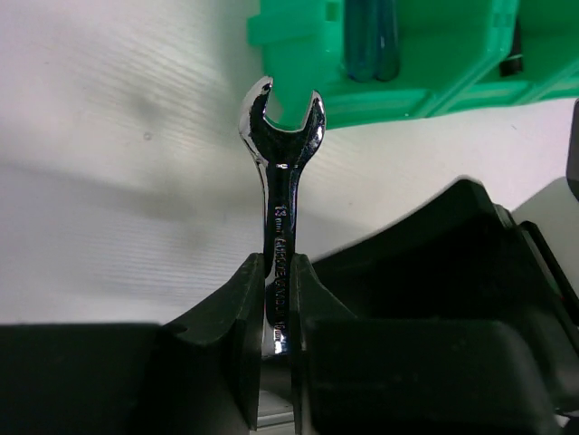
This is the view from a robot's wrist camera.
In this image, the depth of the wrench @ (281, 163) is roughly 12.9 cm.
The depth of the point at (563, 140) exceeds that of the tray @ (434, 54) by 23.4 cm.
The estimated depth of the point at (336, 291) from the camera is 16.2 cm.
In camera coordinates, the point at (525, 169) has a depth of 41.4 cm.
